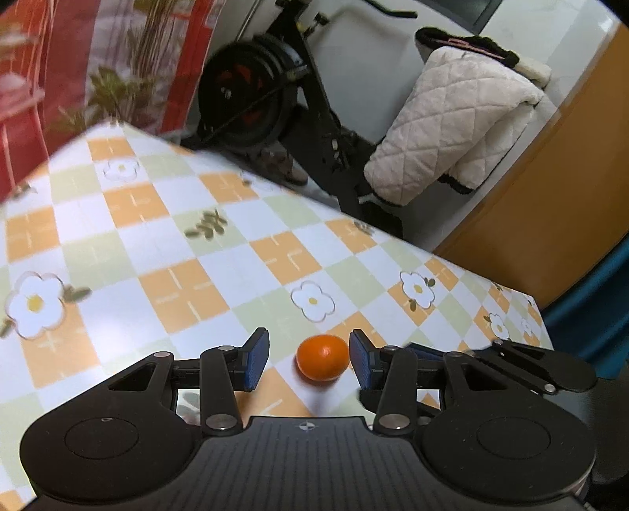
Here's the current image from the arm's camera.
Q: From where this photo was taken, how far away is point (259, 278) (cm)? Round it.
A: About 25cm
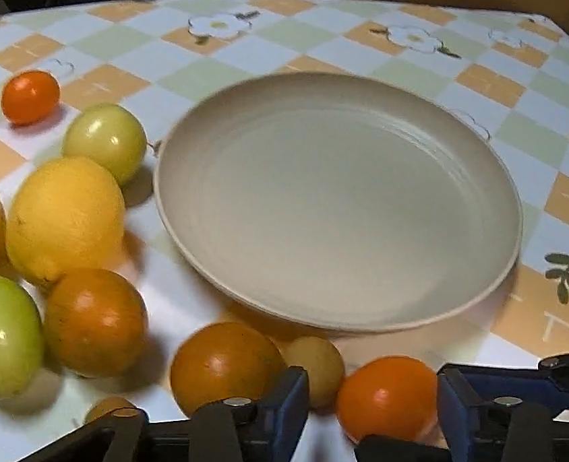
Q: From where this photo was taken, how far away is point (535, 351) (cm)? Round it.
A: About 22cm
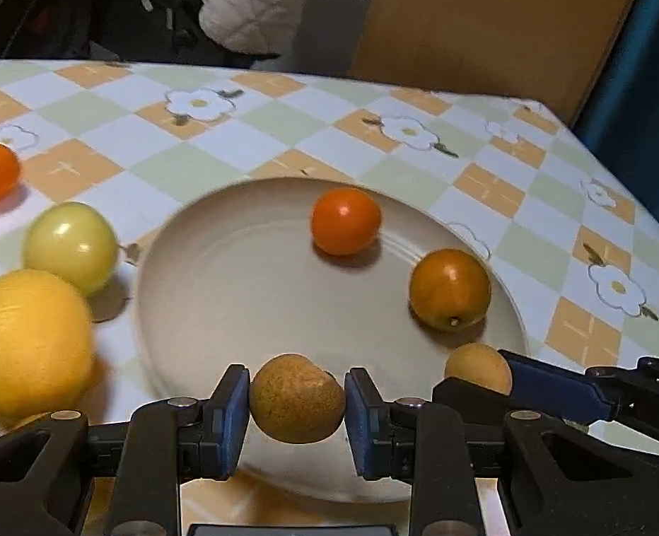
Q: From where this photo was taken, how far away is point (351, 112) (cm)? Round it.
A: About 45cm
